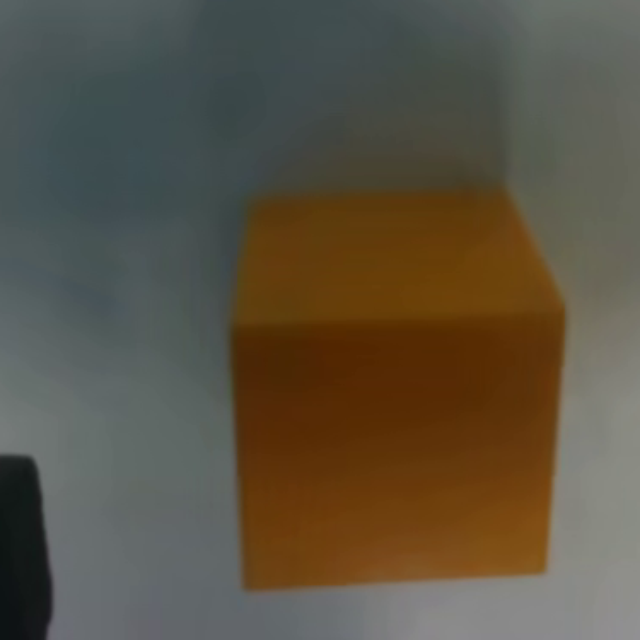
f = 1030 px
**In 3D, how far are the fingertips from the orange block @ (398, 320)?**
About 0.9 in

